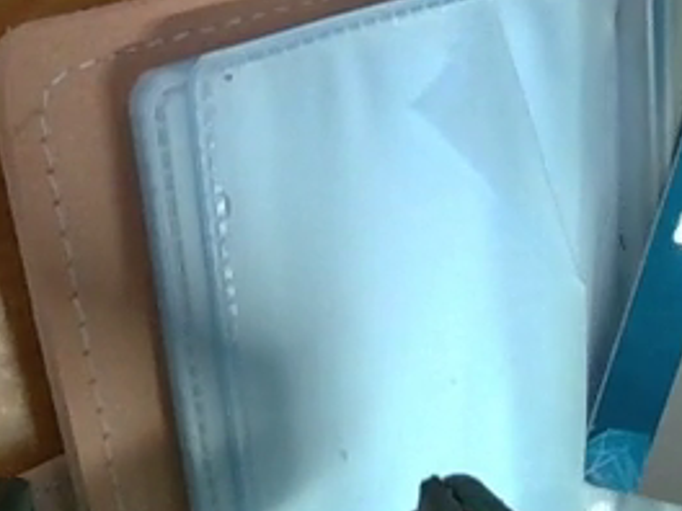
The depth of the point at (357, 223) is 105 millimetres.
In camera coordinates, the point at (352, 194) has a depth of 104 millimetres.
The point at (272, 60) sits 92 millimetres from the camera.
